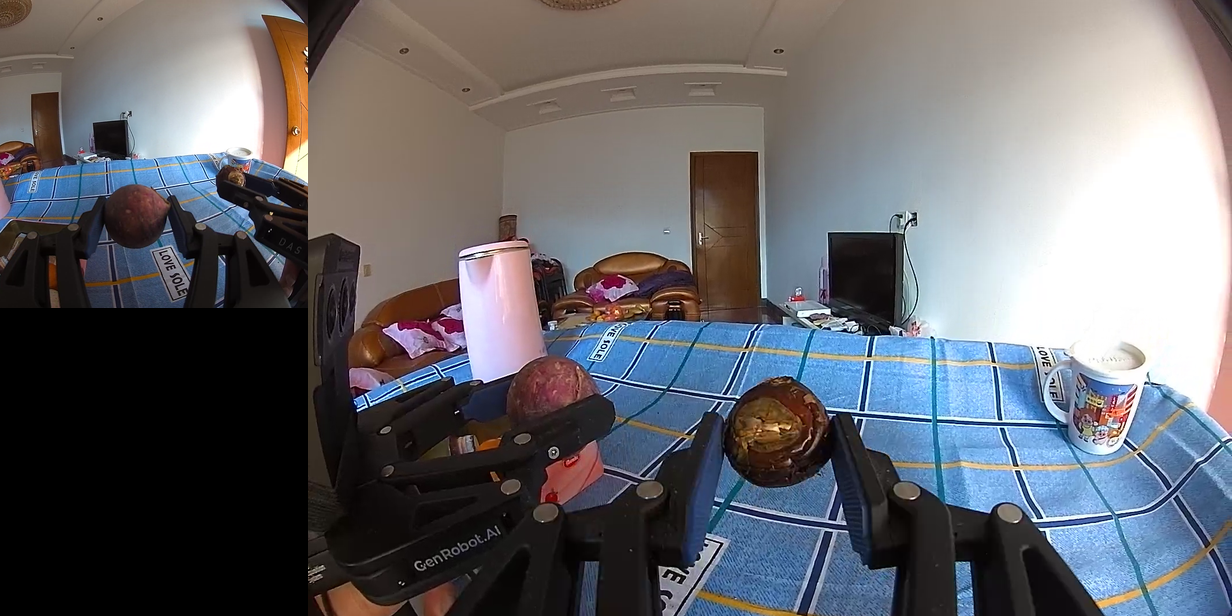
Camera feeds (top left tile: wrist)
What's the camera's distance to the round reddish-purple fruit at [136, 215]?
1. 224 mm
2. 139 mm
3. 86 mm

3

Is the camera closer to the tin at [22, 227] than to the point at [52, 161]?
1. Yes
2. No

1

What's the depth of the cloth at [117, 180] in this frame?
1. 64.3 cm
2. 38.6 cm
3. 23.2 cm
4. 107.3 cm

2

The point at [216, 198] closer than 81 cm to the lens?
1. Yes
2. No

1

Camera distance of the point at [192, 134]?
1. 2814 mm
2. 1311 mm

2

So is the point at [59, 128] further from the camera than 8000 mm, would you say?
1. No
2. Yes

1

